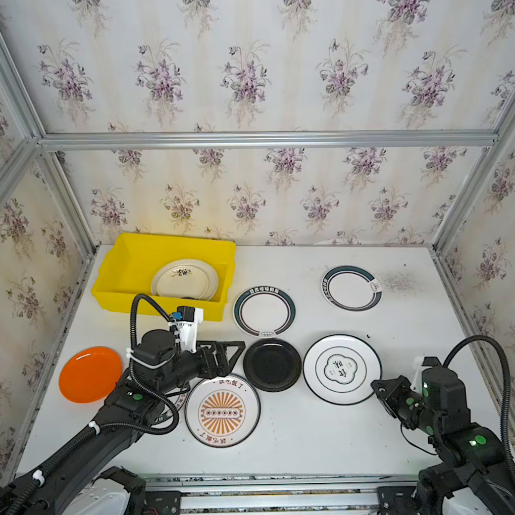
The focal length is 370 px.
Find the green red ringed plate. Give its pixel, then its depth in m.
(261, 310), 1.069 m
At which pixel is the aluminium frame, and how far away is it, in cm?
(35, 141), 92.5 cm
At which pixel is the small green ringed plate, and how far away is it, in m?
(354, 288), 1.142 m
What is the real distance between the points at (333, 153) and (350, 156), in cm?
5.2
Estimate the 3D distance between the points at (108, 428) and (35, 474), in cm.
11.4
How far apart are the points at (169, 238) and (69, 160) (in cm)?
36.5
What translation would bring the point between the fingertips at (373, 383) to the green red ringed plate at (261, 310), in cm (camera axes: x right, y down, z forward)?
-24.5, -14.4, 24.4
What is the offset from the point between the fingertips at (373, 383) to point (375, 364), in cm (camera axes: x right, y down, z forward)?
1.3, -3.7, 2.3
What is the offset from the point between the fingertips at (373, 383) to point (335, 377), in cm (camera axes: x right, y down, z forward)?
-7.9, -0.6, 3.0
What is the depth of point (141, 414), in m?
0.58
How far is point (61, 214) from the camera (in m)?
1.11
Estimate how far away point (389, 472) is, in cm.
79.7
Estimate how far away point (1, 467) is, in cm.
82.0
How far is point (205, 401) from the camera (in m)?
0.89
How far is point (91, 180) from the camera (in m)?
1.13
